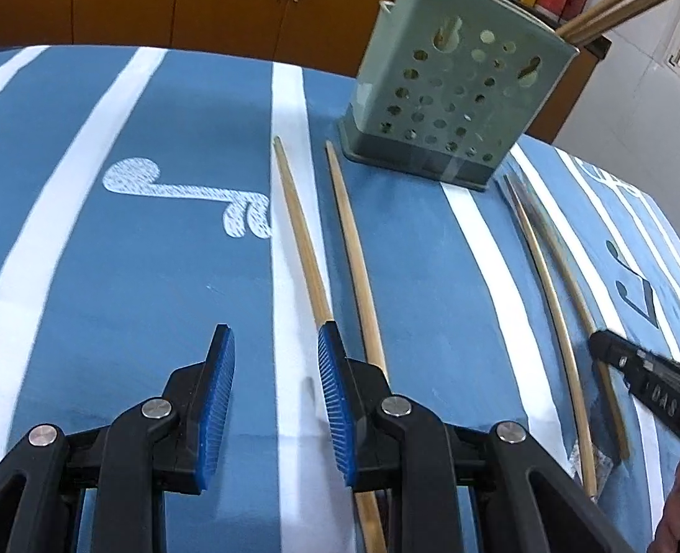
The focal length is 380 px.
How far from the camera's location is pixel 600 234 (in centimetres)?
35.4

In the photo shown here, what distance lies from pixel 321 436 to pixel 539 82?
0.838ft

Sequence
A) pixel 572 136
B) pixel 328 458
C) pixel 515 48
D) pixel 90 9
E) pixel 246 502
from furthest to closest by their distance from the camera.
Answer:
1. pixel 572 136
2. pixel 90 9
3. pixel 515 48
4. pixel 328 458
5. pixel 246 502

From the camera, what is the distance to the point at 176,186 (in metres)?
0.20

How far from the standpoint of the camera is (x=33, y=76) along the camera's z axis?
21.2 cm

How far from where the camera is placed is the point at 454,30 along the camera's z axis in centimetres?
18.6

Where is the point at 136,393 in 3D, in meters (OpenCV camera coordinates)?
(-0.076, 0.047, 0.127)

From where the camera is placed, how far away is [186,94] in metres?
0.25

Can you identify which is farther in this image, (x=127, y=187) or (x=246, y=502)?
(x=127, y=187)

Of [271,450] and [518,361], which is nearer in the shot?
[271,450]

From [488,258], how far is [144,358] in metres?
0.22

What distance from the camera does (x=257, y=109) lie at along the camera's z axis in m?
0.27

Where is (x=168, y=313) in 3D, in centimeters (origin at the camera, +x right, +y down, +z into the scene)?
(-7.2, 1.7, 15.2)

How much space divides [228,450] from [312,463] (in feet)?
0.11

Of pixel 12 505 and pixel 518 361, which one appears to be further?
pixel 518 361

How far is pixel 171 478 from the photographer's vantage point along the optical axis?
0.06 metres

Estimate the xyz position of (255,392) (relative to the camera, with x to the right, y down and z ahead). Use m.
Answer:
(-0.032, 0.047, 0.146)

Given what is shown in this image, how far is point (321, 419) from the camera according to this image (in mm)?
149

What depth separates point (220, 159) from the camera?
8.67 inches

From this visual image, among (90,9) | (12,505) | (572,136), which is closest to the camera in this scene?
(12,505)

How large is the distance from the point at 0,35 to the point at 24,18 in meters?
0.14

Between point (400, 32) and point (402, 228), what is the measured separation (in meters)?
0.12

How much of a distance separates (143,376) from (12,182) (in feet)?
0.47
